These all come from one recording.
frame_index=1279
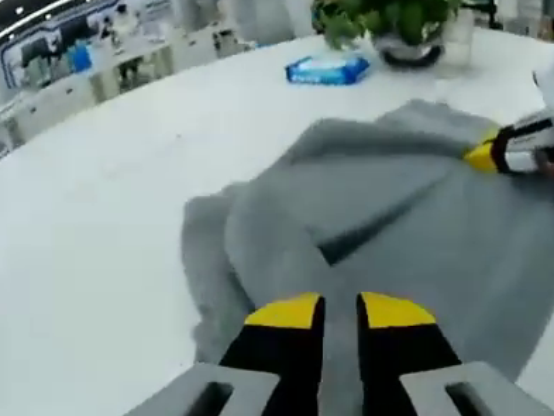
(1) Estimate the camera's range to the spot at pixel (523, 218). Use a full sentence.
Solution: The range from the camera to the spot at pixel (523, 218) is 202 mm.
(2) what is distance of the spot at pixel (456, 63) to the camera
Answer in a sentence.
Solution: The camera's distance to the spot at pixel (456, 63) comes out to 577 mm.
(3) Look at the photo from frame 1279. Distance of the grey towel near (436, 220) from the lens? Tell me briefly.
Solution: The grey towel near (436, 220) sits 234 mm from the camera.
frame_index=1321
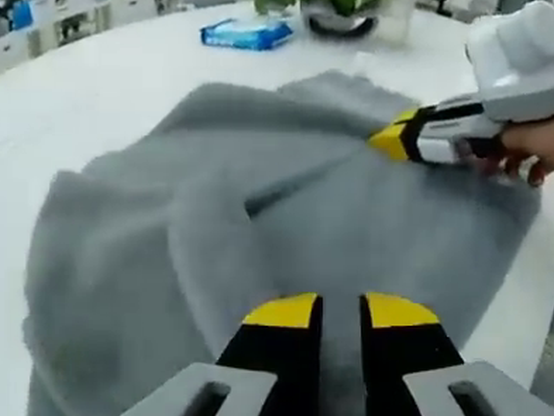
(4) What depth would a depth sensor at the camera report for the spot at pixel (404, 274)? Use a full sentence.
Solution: In camera coordinates, the spot at pixel (404, 274) has a depth of 171 mm.
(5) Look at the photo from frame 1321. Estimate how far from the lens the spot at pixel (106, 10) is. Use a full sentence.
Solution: From where the picture was taken, the spot at pixel (106, 10) is about 1809 mm away.
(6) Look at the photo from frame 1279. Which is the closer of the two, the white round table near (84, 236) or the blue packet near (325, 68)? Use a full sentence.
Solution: Of the blue packet near (325, 68) and the white round table near (84, 236), the one nearer the lens is the white round table.
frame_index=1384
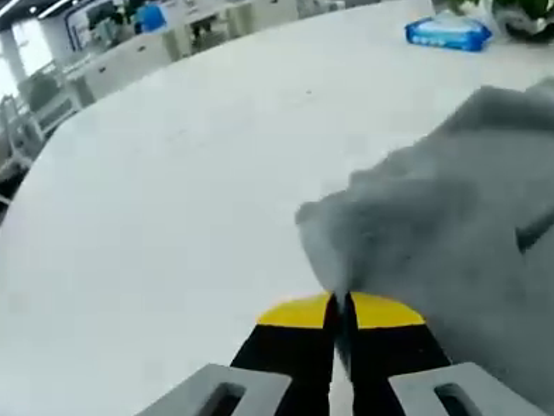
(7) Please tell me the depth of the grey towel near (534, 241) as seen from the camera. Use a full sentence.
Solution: In this image, the depth of the grey towel near (534, 241) is roughly 148 mm.
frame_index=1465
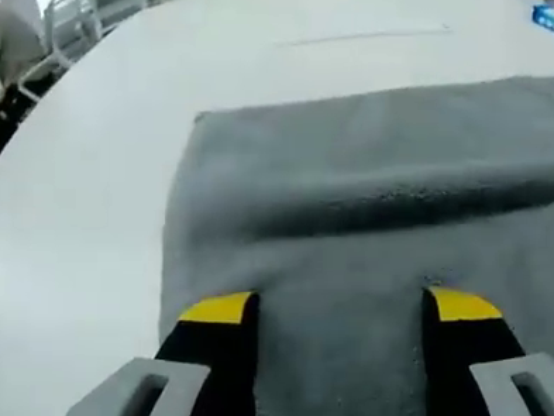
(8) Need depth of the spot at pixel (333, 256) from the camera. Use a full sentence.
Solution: The camera sees the spot at pixel (333, 256) at a depth of 128 mm.
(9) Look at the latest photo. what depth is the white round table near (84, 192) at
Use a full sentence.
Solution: The white round table near (84, 192) appears at a camera distance of 210 mm.
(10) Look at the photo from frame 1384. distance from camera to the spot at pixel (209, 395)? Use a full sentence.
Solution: Looking through the camera, the spot at pixel (209, 395) is about 61 mm away.
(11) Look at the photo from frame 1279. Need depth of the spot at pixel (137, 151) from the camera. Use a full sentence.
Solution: The range from the camera to the spot at pixel (137, 151) is 469 mm.
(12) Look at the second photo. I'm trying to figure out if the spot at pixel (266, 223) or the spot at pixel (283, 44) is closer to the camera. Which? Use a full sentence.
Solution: From the camera's viewpoint, the closer of the spot at pixel (266, 223) and the spot at pixel (283, 44) is the spot at pixel (266, 223).
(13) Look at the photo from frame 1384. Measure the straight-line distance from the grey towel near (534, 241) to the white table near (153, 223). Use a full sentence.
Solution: Measured in 3D, the distance from the grey towel near (534, 241) to the white table near (153, 223) is 341 mm.
